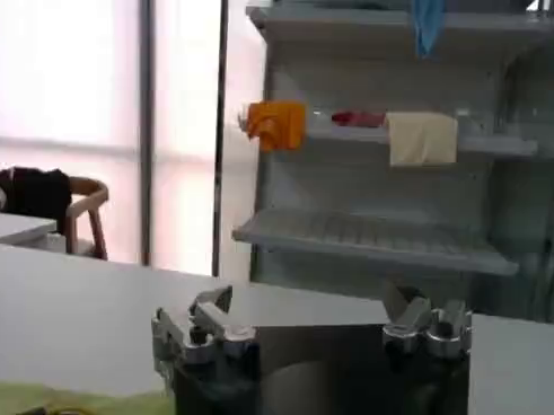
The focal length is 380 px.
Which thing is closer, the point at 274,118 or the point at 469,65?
the point at 274,118

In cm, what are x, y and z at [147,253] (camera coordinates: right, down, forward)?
(-71.0, 25.2, 209.6)

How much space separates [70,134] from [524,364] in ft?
7.516

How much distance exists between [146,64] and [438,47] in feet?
4.488

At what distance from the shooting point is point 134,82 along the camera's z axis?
1.962 meters

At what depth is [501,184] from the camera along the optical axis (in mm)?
1340

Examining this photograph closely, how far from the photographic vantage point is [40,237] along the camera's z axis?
3.249 ft

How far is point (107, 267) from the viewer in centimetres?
73.4

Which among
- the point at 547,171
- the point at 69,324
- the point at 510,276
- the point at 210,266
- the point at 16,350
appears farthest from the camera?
the point at 210,266

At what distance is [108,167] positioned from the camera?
6.873 feet

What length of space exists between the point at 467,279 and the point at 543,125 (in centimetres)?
65.5

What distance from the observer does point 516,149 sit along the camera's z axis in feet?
3.454

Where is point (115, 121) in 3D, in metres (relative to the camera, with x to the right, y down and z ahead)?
(-0.849, -0.455, 2.032)

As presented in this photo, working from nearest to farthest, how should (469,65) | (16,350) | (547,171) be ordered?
(16,350)
(547,171)
(469,65)

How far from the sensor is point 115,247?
216.9 cm

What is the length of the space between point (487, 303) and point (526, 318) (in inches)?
13.84

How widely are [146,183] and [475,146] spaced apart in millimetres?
1586

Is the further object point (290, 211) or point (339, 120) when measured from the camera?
point (290, 211)

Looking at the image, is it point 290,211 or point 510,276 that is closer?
point 510,276

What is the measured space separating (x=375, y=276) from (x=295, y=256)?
13.63 inches

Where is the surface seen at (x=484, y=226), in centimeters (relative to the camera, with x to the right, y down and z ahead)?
(81.0, 7.2, 140.3)

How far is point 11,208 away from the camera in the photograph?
5.845 feet

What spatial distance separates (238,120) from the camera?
4.178ft
